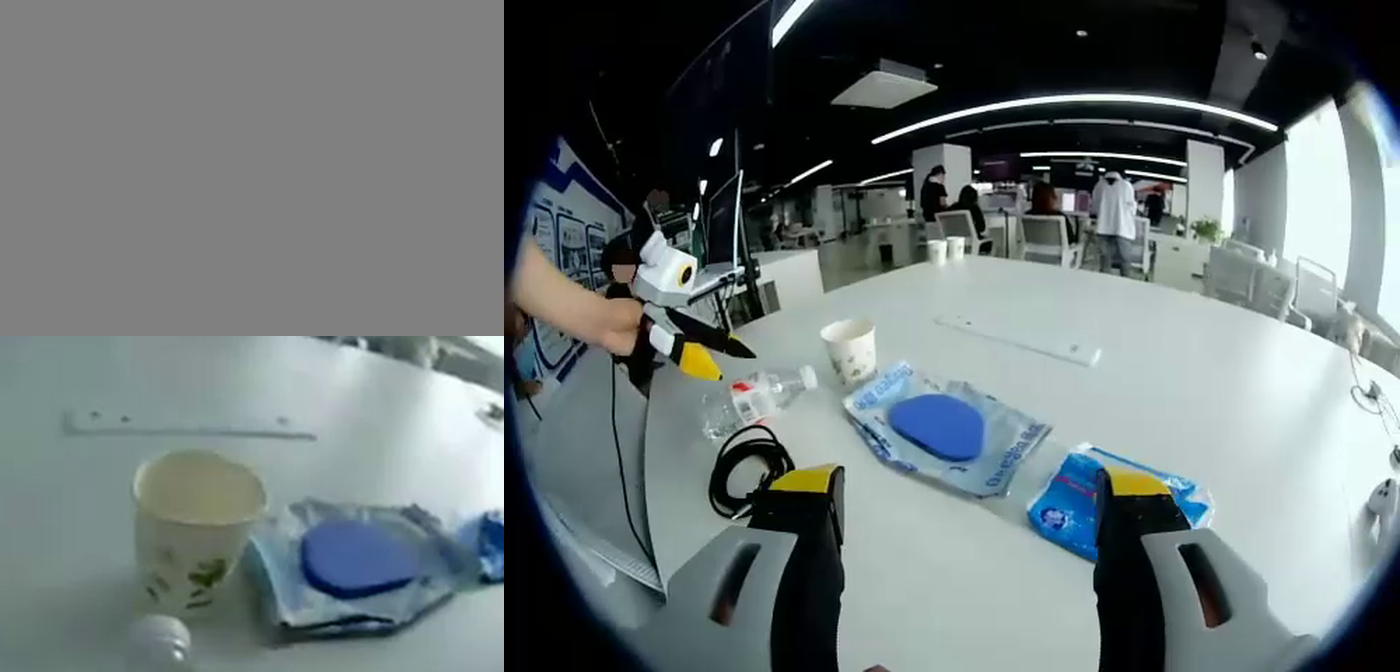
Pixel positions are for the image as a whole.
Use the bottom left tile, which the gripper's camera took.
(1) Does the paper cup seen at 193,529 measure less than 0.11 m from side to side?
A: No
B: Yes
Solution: B
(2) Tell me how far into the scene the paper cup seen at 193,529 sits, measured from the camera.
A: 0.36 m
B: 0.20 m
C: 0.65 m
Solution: B
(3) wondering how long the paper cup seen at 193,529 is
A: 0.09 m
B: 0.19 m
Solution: A
